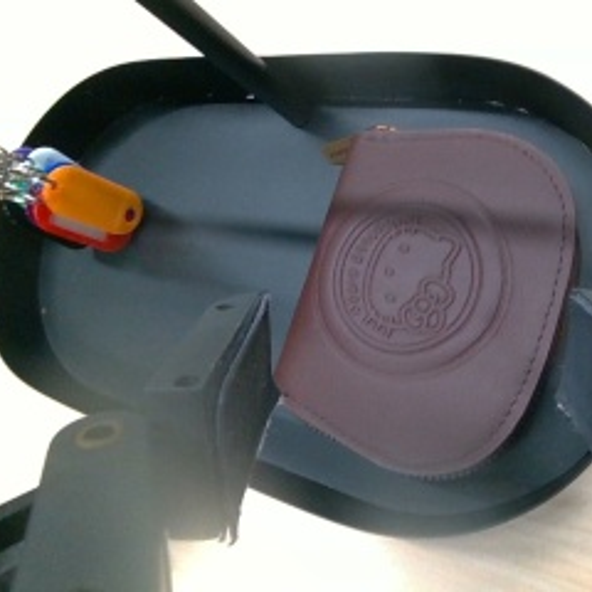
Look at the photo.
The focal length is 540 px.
**Question:** Measured side to side, is the brown leather pouch at pixel x=425, y=326 larger than 4cm?
Options: No | Yes
**Answer:** Yes

